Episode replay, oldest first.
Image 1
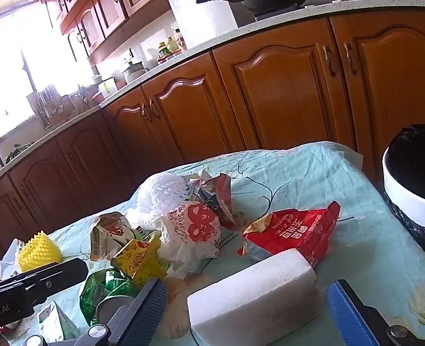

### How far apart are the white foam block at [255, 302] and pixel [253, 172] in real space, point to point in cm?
28.7

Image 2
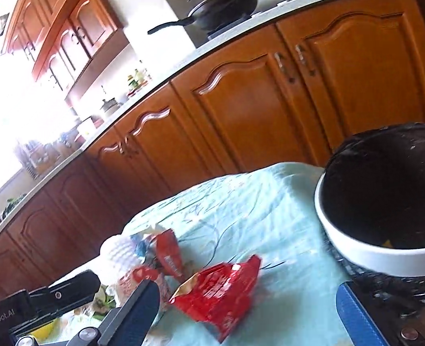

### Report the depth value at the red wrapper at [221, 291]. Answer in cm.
19.9

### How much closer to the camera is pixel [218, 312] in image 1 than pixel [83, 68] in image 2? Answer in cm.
132.3

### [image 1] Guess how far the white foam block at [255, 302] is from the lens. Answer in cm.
12.2

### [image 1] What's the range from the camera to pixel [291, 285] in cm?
12.3

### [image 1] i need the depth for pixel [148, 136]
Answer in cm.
135.3

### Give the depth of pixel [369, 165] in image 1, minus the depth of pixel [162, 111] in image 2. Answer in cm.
-24.9

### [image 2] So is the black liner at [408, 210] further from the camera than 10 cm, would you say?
Yes

